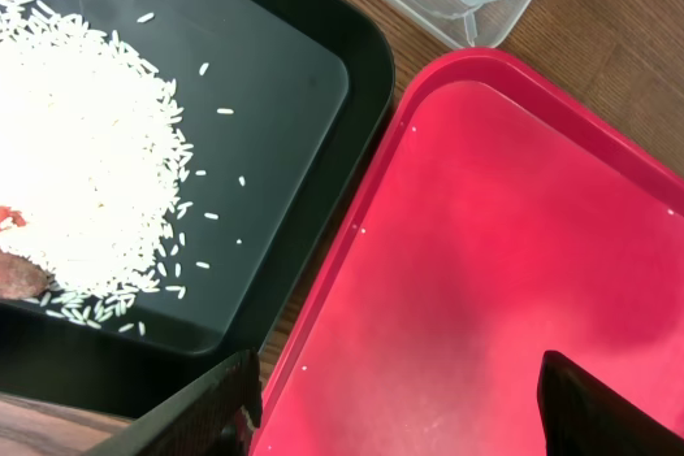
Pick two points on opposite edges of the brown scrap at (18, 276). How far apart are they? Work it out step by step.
Real span ≈ 1.7 cm
Opposite edges: (18, 256), (18, 299)
Span in the image = 299 - 256 = 43 px
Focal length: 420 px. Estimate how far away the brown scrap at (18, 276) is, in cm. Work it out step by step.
Distance = focal length × real span / span in the image = 420 × 1.7 / 43 = 16.6 cm
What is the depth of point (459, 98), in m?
0.224
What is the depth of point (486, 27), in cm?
21.5
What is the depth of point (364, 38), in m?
0.171
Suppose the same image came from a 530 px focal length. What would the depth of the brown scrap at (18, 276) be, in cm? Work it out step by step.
Distance = focal length × real span / span in the image = 530 × 1.7 / 43 = 21.0 cm
